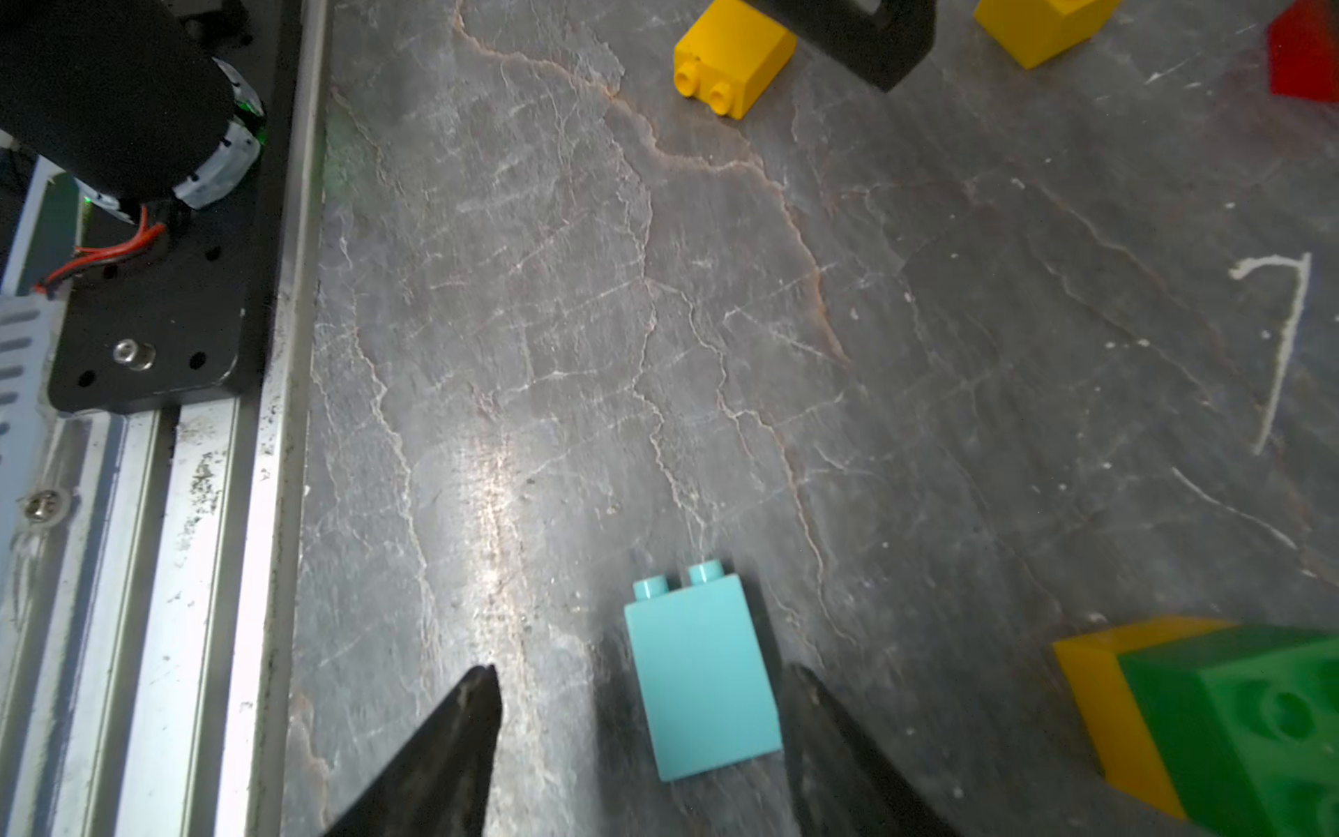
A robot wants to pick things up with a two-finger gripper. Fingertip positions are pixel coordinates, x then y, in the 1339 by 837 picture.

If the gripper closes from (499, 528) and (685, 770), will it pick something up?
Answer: No

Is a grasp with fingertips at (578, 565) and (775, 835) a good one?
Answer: Yes

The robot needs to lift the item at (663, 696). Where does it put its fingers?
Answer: [[605, 693], [795, 637]]

